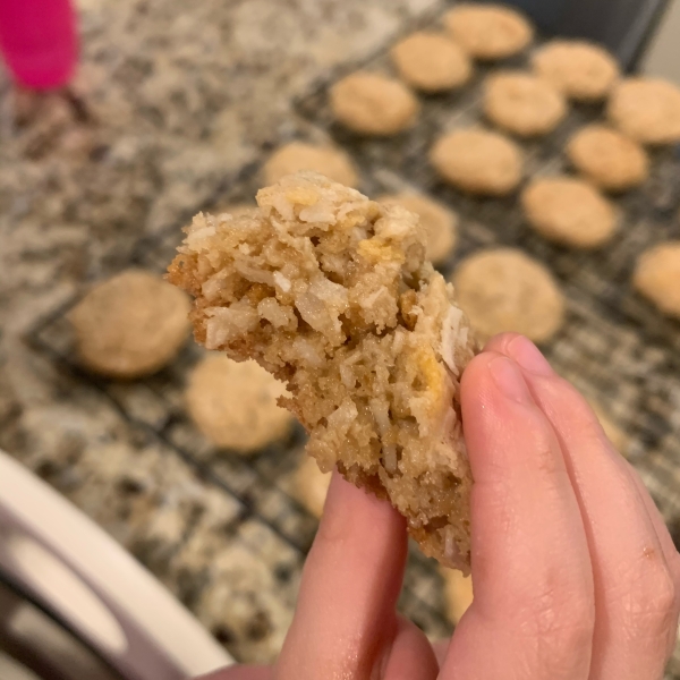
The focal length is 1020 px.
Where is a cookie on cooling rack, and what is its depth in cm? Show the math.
Pixel: (130, 324)
Edge pixels: (76, 347), (188, 300)
Apparent size = √((188 − 76)² + (347 − 300)²) = 121 px
Real size ≈ 5.3 cm
Distance = focal length × real size ÷ apparent size = 1020 × 5.3 ÷ 121 = 44.7 cm
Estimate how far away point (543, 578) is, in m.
0.23
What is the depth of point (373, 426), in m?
0.27
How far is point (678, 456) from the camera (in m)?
0.45
